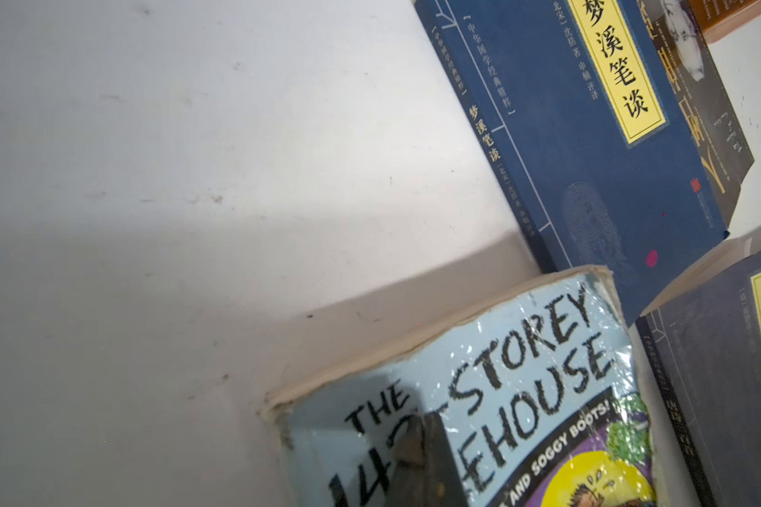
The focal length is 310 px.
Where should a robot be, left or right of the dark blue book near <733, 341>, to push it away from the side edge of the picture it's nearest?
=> right
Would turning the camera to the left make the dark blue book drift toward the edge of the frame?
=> yes
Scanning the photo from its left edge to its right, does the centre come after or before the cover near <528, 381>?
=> before
